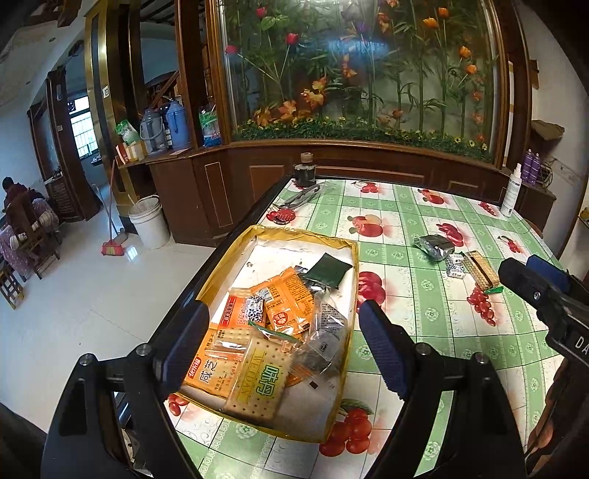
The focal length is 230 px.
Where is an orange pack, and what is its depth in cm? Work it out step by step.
Position in the image: (285, 295)
Endpoints: (267, 316), (310, 292)
Apparent size = √((310 − 267)² + (316 − 292)²) = 49 px
Real size ≈ 5.9 cm
Depth = focal length × real size / apparent size = 230 × 5.9 / 49 = 27.7 cm
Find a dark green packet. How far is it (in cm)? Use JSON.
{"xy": [328, 272], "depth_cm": 31.4}
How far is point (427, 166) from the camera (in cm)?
107.8
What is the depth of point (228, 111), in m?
1.236
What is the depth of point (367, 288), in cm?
32.0
